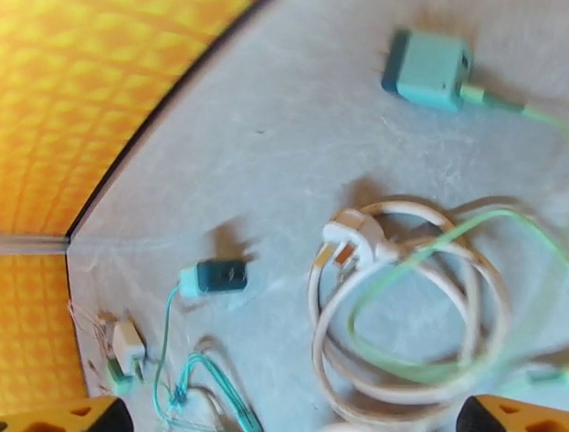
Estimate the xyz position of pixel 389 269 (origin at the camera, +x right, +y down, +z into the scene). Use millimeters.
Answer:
(64, 33, 228)

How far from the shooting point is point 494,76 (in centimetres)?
18.2

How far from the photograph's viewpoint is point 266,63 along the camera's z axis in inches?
12.37

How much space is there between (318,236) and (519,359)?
15.7 centimetres

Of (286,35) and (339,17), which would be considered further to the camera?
(286,35)

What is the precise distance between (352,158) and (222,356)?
0.708ft

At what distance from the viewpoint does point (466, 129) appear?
0.641 ft

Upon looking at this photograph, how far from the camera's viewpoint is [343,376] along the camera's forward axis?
0.242m

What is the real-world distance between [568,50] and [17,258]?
3.166ft

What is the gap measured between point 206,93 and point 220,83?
24 mm

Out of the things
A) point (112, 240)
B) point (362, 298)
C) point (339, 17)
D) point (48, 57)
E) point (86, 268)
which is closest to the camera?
point (362, 298)

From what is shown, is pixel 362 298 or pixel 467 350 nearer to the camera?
pixel 467 350

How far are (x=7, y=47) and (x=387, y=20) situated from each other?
0.371m

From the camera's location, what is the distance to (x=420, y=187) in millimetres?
215

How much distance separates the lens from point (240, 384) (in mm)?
320

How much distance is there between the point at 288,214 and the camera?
28.8cm

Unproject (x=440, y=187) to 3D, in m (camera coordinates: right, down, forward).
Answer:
(0.089, -0.016, 0.206)

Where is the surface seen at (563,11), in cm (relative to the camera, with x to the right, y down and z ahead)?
(15.7, -11.7, 14.6)

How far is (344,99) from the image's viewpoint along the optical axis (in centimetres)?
25.6

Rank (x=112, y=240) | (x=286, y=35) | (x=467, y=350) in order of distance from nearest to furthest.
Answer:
(x=467, y=350) → (x=286, y=35) → (x=112, y=240)

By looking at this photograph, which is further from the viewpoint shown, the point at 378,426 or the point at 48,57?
the point at 48,57

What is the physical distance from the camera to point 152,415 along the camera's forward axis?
448 mm

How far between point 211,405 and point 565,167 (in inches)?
14.18
